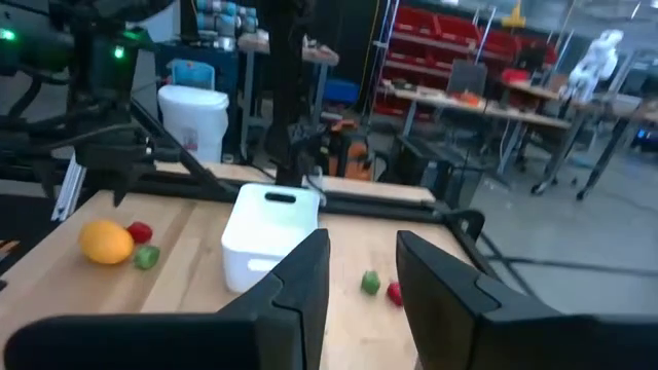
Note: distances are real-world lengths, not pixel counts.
Operator: What's the straight distance from the point at x=620, y=266 over to the point at x=642, y=259? Use a full sentence.
Robot: The real-world distance between the point at x=620, y=266 and the point at x=642, y=259 is approximately 1.2 feet.
Operator: Identify the one closer to the camera: the point at x=226, y=89 or the point at x=511, y=53. Use a full sentence.
Robot: Weighing the point at x=226, y=89 against the point at x=511, y=53 for camera distance, the nearer is the point at x=226, y=89.
Operator: I'd like to know which is nearer the camera: the point at x=508, y=66 or the point at x=620, y=266. Use a full sentence.
Robot: From the camera's viewpoint, the closer of the point at x=508, y=66 and the point at x=620, y=266 is the point at x=620, y=266.
Operator: Which is the more distant of the point at x=642, y=259 and the point at x=551, y=49? Use a full sentence.
Robot: Between the point at x=642, y=259 and the point at x=551, y=49, the object deeper in the scene is the point at x=551, y=49.
Operator: What is the Euclidean distance between the point at x=314, y=330 and the point at x=551, y=49? Use a full sentence.
Robot: The straight-line distance between the point at x=314, y=330 and the point at x=551, y=49 is 17.3 feet.
